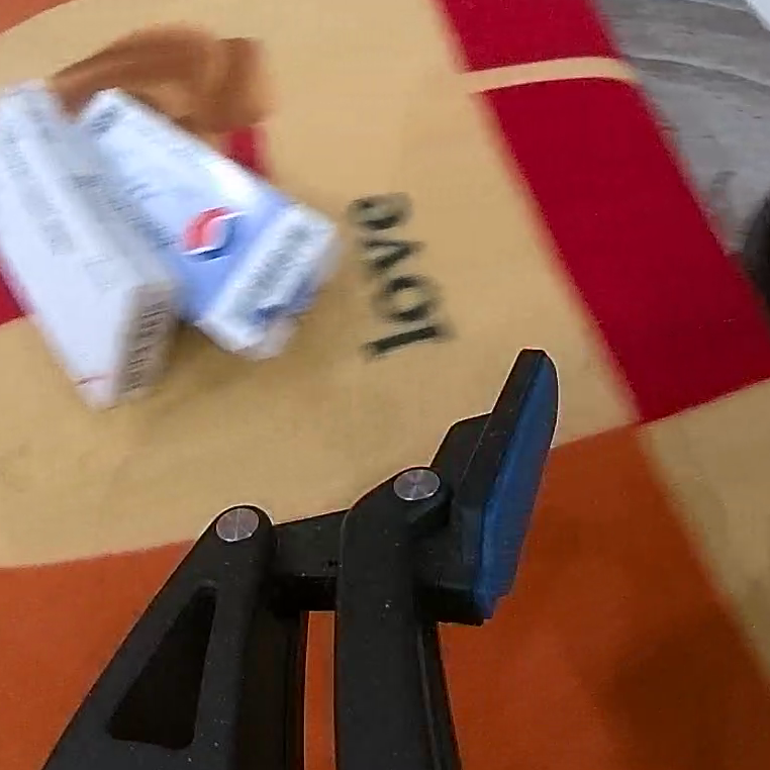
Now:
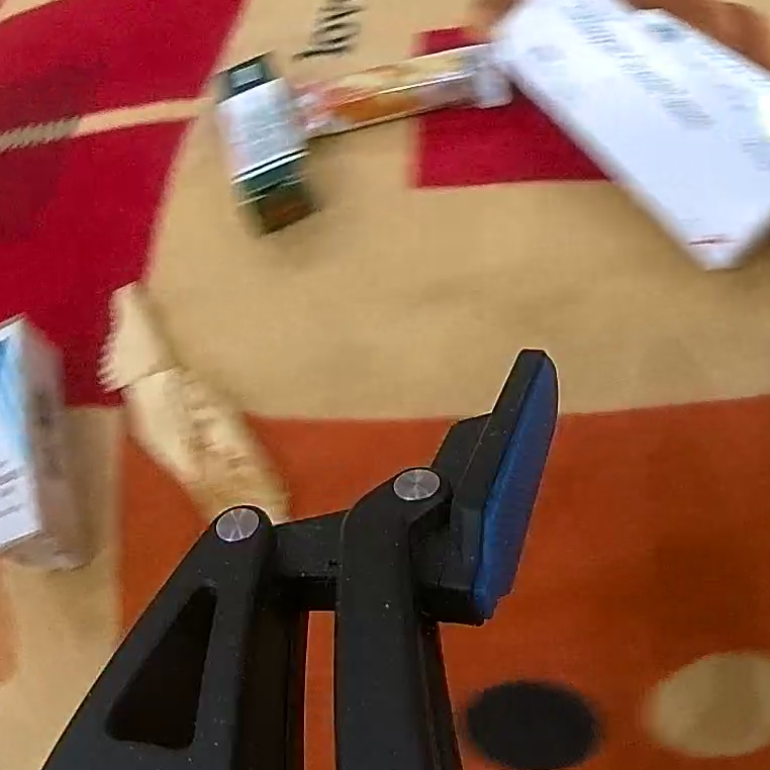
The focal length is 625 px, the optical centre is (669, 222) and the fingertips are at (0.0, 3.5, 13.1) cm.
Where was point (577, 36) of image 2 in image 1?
[1, 164]
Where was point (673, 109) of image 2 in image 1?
[48, 233]
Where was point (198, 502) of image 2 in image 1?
out of view
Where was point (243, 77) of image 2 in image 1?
out of view
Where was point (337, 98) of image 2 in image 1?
out of view
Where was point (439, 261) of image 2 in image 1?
out of view
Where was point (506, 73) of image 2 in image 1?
out of view
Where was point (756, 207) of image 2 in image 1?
[108, 335]
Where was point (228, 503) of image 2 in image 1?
out of view
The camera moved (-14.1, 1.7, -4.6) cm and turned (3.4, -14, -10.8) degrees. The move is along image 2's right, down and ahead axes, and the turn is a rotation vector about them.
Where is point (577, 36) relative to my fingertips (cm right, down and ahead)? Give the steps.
In image 1: (1, 164)
Lens distortion: too large to triangulate
Estimated depth ≈ 20.3 cm
Right of the camera ≈ -3.1 cm
Down from the camera ≈ -6.3 cm
Offset = (right, down, depth) − fingertips = (-3.1, -6.3, 20.3) − (0.0, 3.5, 13.1) = (-3.1, -9.8, 7.2) cm
Would closing now pinch that exact spot? no
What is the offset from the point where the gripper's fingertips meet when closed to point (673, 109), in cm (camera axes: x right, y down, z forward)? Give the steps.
In image 1: (48, 233)
Lens distortion: too large to triangulate
Estimated depth ≈ 19.2 cm
Right of the camera = (x − centre x) × depth ÷ focal length = (673 − 669) × 19.2 ÷ 625 = 0.1 cm
Down from the camera = (y − centre y) × depth ÷ focal length = (109 − 222) × 19.2 ÷ 625 = -3.5 cm
Offset = (right, down, depth) − fingertips = (0.1, -3.5, 19.2) − (0.0, 3.5, 13.1) = (0.1, -7.0, 6.1) cm
Would closing now pinch that exact spot? no
